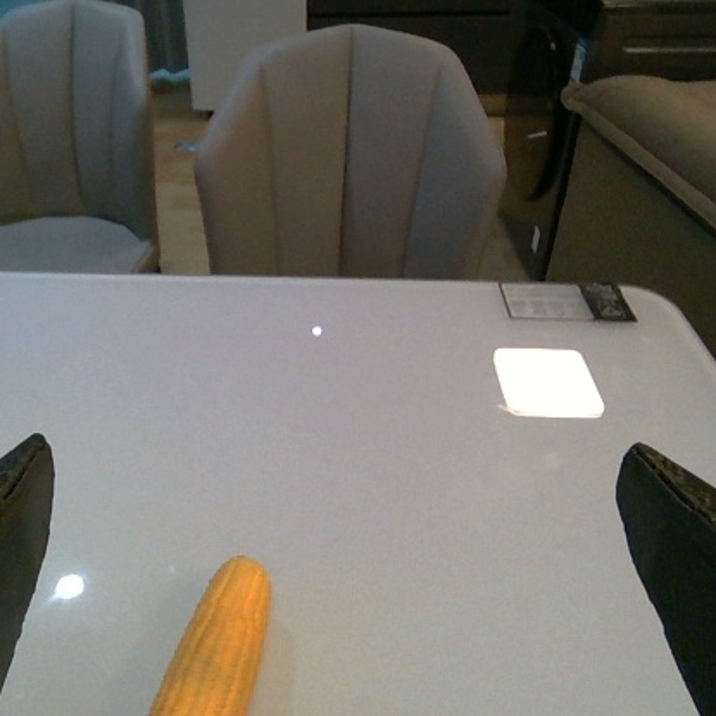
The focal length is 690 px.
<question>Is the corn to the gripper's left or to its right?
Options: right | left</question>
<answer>left</answer>
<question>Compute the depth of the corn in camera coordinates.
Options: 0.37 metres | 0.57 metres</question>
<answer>0.37 metres</answer>
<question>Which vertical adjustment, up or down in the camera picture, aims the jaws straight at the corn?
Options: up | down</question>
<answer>down</answer>
